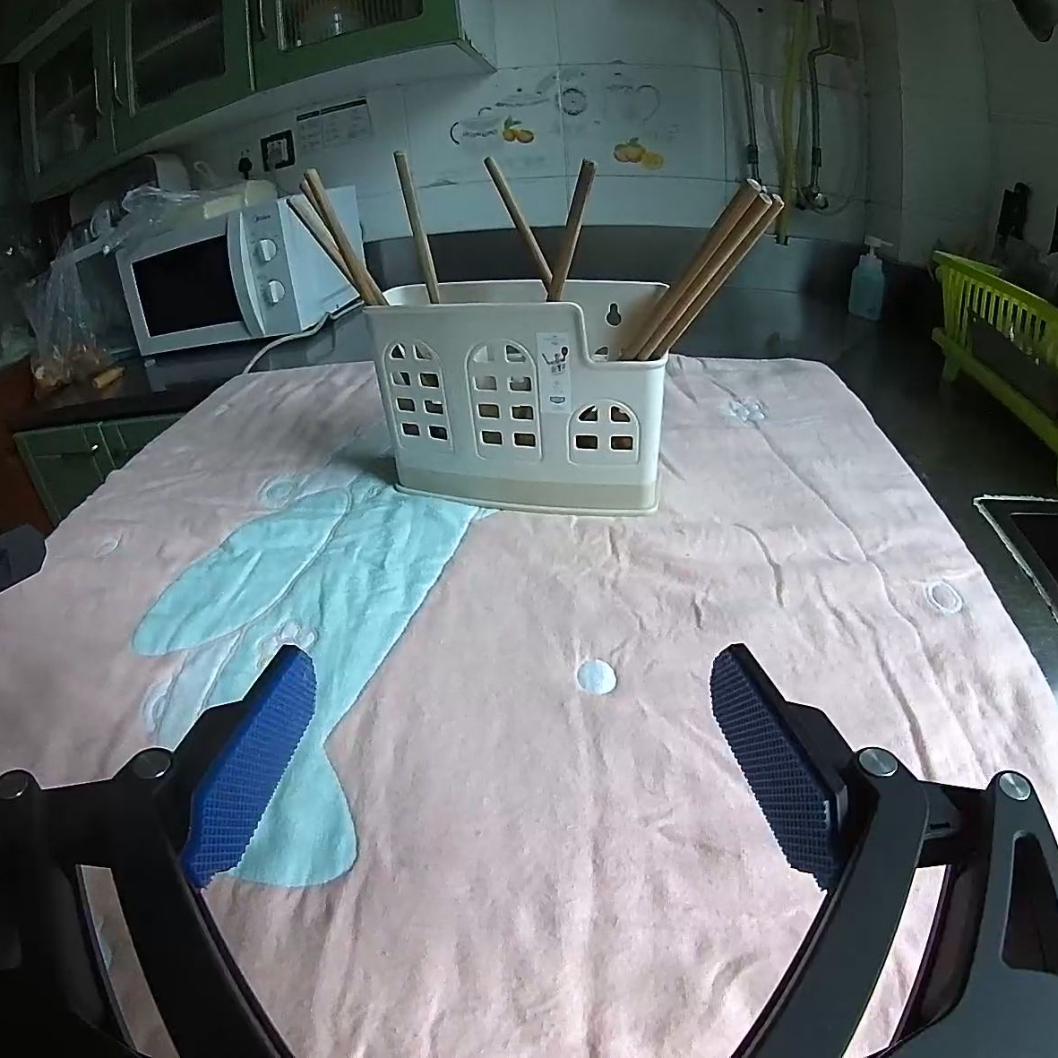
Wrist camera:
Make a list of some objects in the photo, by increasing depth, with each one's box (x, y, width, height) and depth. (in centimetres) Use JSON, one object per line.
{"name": "wooden chopstick", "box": [640, 197, 145, 162], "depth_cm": 21.4}
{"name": "wooden chopstick", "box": [620, 181, 141, 178], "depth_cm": 28.0}
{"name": "wooden chopstick", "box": [303, 168, 84, 137], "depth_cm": 32.7}
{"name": "white plastic utensil holder", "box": [366, 280, 300, 234], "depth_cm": 33.9}
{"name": "white microwave", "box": [117, 186, 244, 169], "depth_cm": 80.2}
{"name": "soap dispenser bottle", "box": [848, 237, 42, 84], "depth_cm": 82.7}
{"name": "clear plastic bag", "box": [24, 236, 87, 155], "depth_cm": 90.3}
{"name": "green kitchen cabinet", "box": [15, 415, 166, 108], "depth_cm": 90.5}

